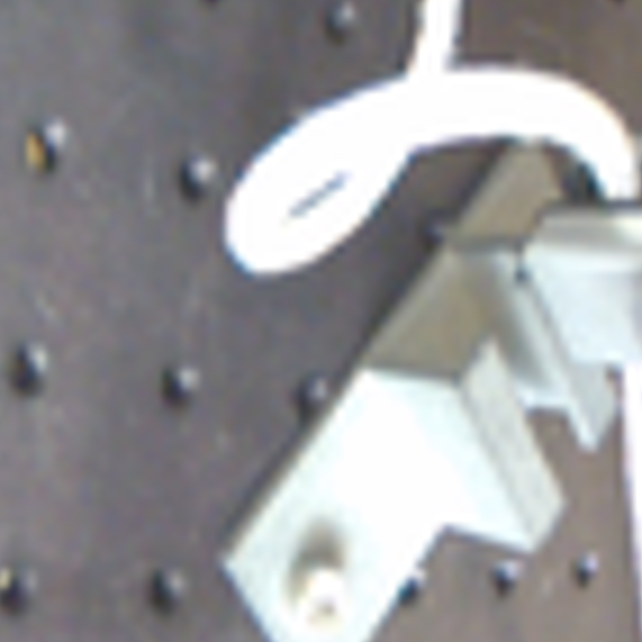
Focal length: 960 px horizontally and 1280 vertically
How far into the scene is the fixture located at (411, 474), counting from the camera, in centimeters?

17.9 cm

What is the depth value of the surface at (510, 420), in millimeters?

156 mm

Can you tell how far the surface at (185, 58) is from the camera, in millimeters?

153 mm

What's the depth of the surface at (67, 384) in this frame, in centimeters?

14.4 cm

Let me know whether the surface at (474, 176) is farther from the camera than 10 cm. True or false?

true

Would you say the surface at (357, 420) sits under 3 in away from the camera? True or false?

false

